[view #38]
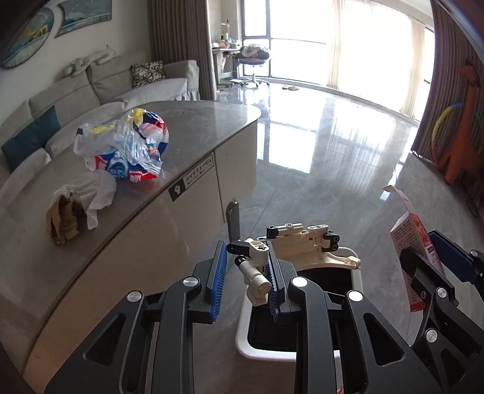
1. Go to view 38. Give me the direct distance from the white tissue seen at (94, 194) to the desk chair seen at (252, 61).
The white tissue seen at (94, 194) and the desk chair seen at (252, 61) are 3345 mm apart.
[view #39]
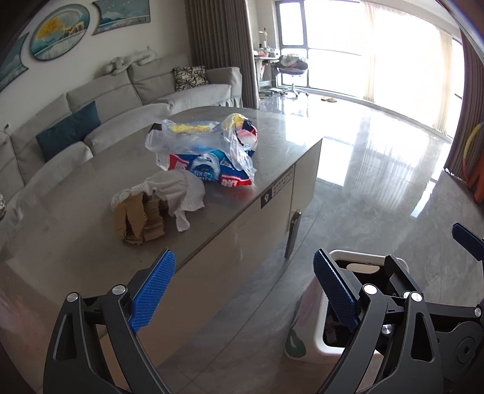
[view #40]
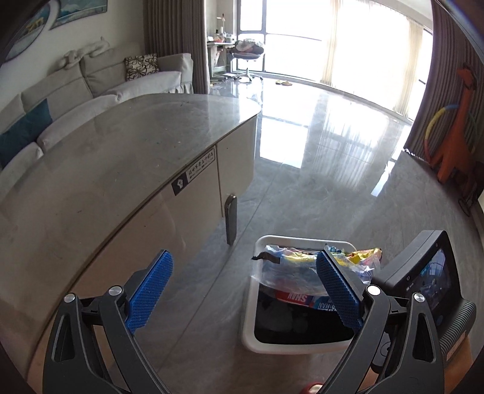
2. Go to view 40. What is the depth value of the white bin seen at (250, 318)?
The photo places the white bin seen at (250, 318) at a depth of 239 mm.
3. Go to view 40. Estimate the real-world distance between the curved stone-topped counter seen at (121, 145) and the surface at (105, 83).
A string stretched from the curved stone-topped counter seen at (121, 145) to the surface at (105, 83) would measure 1834 mm.
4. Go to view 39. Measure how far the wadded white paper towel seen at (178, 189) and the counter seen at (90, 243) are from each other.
The straight-line distance between the wadded white paper towel seen at (178, 189) and the counter seen at (90, 243) is 190 mm.
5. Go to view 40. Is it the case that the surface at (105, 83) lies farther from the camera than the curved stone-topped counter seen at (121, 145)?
yes
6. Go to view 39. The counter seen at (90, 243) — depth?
The camera depth at the counter seen at (90, 243) is 237 mm.
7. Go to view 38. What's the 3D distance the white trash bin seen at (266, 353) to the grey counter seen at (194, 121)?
Taking depth into account, the white trash bin seen at (266, 353) and the grey counter seen at (194, 121) are 523 mm apart.
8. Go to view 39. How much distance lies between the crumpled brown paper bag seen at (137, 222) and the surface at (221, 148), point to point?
Straight-line distance, the crumpled brown paper bag seen at (137, 222) to the surface at (221, 148): 146 mm.
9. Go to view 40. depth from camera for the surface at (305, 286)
Seen from the camera, the surface at (305, 286) lies at a depth of 239 mm.
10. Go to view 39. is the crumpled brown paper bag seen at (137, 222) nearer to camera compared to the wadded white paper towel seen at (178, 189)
yes
